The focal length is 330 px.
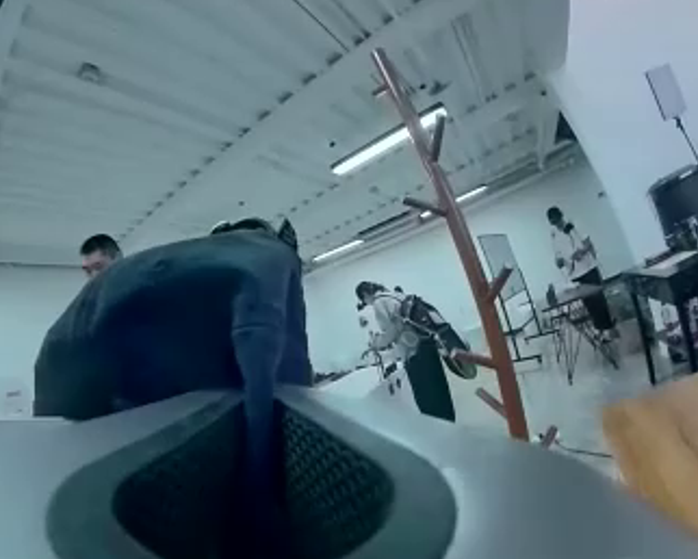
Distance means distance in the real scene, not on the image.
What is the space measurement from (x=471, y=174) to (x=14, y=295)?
7082 millimetres

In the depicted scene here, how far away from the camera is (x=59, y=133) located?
1665 millimetres

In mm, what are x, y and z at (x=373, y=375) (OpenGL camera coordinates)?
(284, -1028, -3559)

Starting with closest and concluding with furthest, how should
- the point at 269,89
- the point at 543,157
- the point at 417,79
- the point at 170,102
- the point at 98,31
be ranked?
the point at 98,31, the point at 170,102, the point at 269,89, the point at 417,79, the point at 543,157

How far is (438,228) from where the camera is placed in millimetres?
6389

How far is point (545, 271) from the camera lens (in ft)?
18.628

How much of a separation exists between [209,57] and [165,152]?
43.89 inches

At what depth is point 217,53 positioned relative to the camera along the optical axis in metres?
1.673

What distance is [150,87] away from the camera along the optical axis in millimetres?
1705

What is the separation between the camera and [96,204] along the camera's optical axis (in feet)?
9.046

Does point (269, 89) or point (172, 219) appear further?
point (172, 219)

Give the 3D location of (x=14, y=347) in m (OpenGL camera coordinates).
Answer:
(-3.924, -1.009, -2.649)

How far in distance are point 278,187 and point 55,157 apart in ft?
8.403

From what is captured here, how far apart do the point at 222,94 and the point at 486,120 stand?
2974 mm

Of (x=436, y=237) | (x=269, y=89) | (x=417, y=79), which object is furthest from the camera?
(x=436, y=237)

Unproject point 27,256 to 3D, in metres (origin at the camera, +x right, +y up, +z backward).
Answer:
(-3.992, 0.164, -2.851)

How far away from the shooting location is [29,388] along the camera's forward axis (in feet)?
8.841

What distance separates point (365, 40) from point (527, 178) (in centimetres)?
452.3

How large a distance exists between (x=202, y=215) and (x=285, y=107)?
2218 mm

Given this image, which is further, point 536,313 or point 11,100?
point 536,313

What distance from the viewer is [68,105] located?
4.867ft

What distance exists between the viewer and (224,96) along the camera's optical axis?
2080 millimetres

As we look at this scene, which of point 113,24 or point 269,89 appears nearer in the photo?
point 113,24
